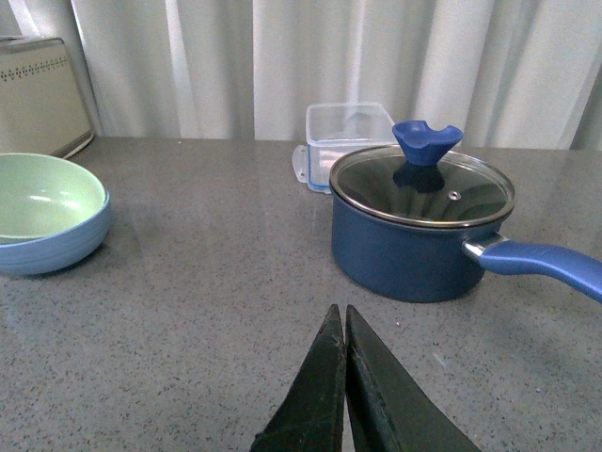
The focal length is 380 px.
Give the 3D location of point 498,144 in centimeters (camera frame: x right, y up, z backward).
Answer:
(37.6, 16.4, -71.1)

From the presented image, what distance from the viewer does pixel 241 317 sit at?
330 mm

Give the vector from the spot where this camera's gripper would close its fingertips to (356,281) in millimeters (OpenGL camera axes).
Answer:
(45, -27, -264)

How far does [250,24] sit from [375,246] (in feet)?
1.658

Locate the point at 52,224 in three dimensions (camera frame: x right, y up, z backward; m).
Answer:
(-0.279, 0.007, -0.415)

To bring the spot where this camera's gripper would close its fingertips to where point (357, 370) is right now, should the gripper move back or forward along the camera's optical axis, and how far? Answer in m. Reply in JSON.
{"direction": "back", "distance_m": 0.024}

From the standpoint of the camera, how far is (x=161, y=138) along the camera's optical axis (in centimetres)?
73.5

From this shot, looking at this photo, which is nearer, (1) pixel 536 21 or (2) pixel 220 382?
(2) pixel 220 382

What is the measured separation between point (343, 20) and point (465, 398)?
1.935 ft

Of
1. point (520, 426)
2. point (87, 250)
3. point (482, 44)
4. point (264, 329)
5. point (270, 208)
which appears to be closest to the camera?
point (520, 426)

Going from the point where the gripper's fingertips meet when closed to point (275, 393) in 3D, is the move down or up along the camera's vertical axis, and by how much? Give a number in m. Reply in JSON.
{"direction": "down", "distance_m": 0.094}

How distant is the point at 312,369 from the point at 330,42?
26.37 inches

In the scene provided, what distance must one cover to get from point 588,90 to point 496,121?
14.7cm

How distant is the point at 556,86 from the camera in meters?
0.637

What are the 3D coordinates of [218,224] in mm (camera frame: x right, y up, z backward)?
(-102, 7, -464)

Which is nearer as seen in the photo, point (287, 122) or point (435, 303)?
point (435, 303)

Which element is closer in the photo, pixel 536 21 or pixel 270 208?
pixel 270 208

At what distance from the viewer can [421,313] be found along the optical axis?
1.098 feet

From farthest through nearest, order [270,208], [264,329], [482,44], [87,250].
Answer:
[482,44] → [270,208] → [87,250] → [264,329]

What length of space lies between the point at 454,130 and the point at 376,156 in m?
0.089

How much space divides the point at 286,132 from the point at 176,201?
0.968 ft

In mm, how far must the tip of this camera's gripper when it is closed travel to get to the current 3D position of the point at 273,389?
195

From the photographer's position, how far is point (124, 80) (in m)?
0.690

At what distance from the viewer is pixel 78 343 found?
0.306 meters

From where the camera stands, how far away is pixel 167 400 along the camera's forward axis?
0.263 m

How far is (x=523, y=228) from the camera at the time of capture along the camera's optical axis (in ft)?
1.516

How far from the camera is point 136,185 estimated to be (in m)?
0.563
